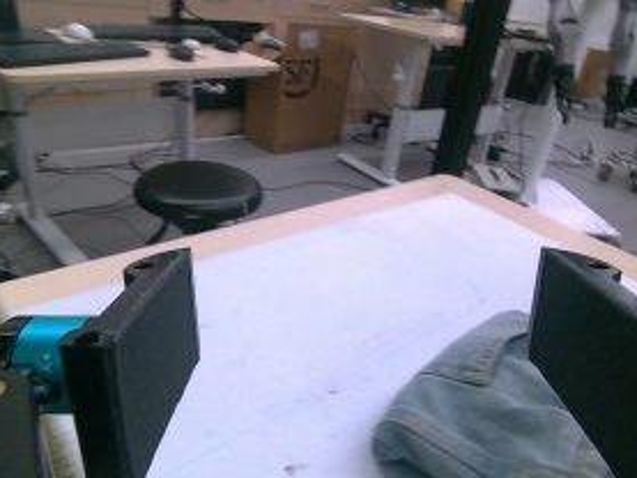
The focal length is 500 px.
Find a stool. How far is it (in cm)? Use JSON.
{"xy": [194, 191], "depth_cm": 116.8}
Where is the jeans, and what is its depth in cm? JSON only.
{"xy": [509, 433], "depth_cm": 28.7}
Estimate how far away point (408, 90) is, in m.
2.309
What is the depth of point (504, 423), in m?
0.290
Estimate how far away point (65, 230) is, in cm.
180.5
